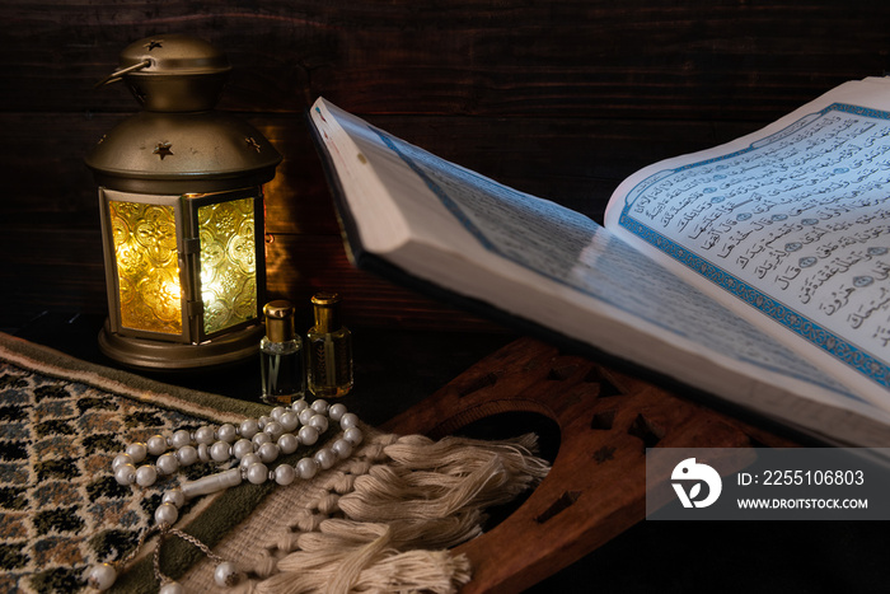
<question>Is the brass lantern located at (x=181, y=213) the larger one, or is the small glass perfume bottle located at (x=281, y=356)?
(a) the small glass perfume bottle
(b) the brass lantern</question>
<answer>b</answer>
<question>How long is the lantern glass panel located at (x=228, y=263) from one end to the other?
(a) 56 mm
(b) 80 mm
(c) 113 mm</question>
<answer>b</answer>
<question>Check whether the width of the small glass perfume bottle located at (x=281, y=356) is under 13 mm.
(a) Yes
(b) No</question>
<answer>b</answer>
